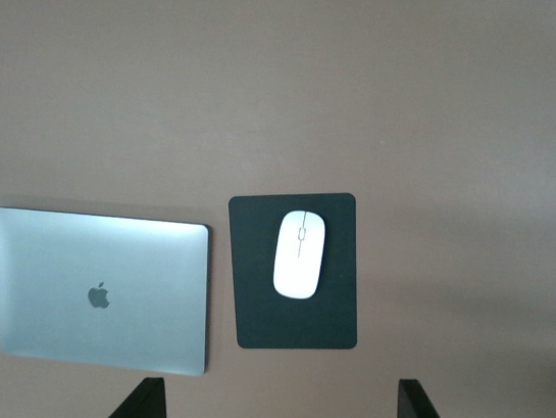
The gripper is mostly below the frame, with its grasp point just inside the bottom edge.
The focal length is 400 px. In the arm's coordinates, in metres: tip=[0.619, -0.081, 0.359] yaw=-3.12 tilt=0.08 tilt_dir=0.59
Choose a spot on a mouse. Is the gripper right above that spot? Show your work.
Mouse: at (301, 235)
Where the gripper would land: (316, 264)
Gap right in the picture ≈ -0.018 m
Gap up in the picture ≈ 0.036 m
Picture right, in the arm's axes = (cos(yaw), sin(yaw)) = (cos(-3.12), sin(-3.12)) = (-1.000, -0.022)
Picture up, in the arm's axes = (-sin(yaw), cos(yaw)) = (0.022, -1.000)
Move = gap right · picture right + gap up · picture up = -0.018 · (-1.000, -0.022) + 0.036 · (0.022, -1.000) = (0.019, -0.036) m
New position = tip + move = (0.619, -0.081) + (0.019, -0.036) = (0.638, -0.117) m
Length of the move = √(0.019² + (-0.036)²) = 0.041 m
Lined up (within 0.02 m)? 0.041 ≥ 0.02, so no
